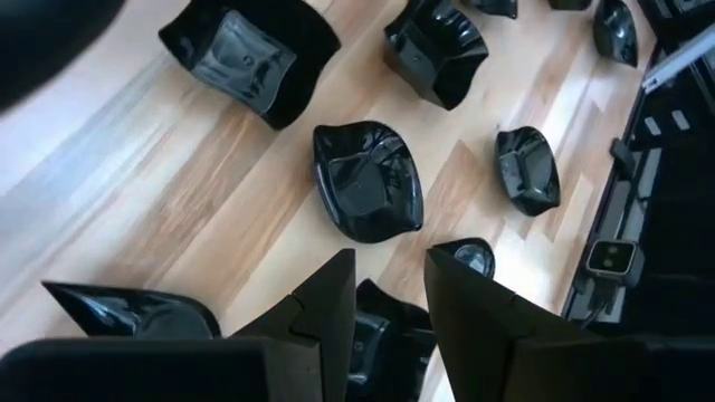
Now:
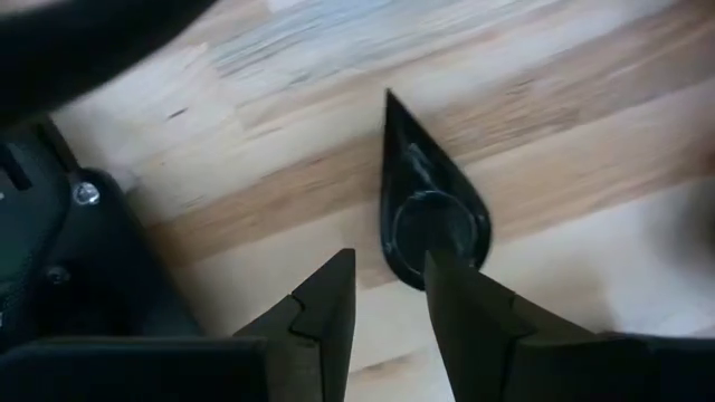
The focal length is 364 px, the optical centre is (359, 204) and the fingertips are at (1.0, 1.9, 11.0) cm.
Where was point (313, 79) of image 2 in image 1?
out of view
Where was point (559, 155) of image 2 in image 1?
[220, 232]
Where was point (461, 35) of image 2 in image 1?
[93, 208]
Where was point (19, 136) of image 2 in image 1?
out of view
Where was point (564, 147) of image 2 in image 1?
[221, 223]
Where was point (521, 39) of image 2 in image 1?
[139, 187]
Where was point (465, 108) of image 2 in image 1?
[133, 245]
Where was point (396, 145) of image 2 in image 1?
[86, 308]
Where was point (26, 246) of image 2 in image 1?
out of view
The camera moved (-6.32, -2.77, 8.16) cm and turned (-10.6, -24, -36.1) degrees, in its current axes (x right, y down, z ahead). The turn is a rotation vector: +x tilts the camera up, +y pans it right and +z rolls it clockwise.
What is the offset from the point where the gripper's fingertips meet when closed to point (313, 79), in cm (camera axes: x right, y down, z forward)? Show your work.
Same point in image 1: out of view, so can't triangulate
Depth by eye: about 14.7 cm
Right of the camera = (x - centre x) * depth / focal length = (313 - 359) * 14.7 / 364 = -1.9 cm
Down from the camera = (y - centre y) * depth / focal length = (79 - 204) * 14.7 / 364 = -5.0 cm
From the fingertips = (right, down, depth) - fingertips = (-1.9, -5.0, 14.7) - (1.0, 1.9, 11.0) = (-2.9, -6.9, 3.7) cm
Between the fingers? no
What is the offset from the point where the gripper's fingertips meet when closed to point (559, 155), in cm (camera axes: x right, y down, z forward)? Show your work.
Same point in image 1: (220, 232)
Lens distortion: small
Without the rotation = (220, 232) rotated by (10.6, 24, 36.1) degrees = (399, 130)
Disparity in x = 399 - 559 = -160 px
Pixels from centre = 399 - 359 = 40 px
Depth = (focal length * move right - pixels from centre * move ahead) / disparity = (364 * (-6.32) - 40 * 8.16) / (-160) = (-2300.48 - 326.4) / (-160) = -2626.88 / (-160) = 16.4 cm
Right of the camera = (x - centre x) * depth / focal length = (559 - 359) * 16.4 / 364 = 9.0 cm
Down from the camera = (y - centre y) * depth / focal length = (155 - 204) * 16.4 / 364 = -2.2 cm
From the fingertips = (right, down, depth) - fingertips = (9.0, -2.2, 16.4) - (1.0, 1.9, 11.0) = (8.0, -4.1, 5.4) cm
Between the fingers? no
